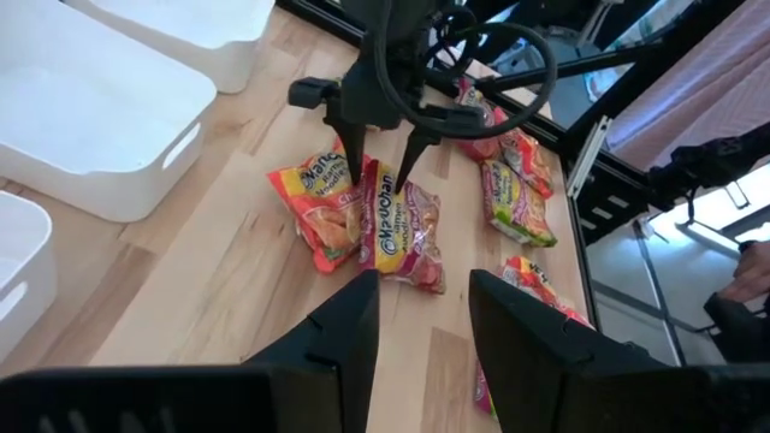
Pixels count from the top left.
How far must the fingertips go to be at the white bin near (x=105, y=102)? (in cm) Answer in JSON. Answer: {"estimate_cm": 42.2}
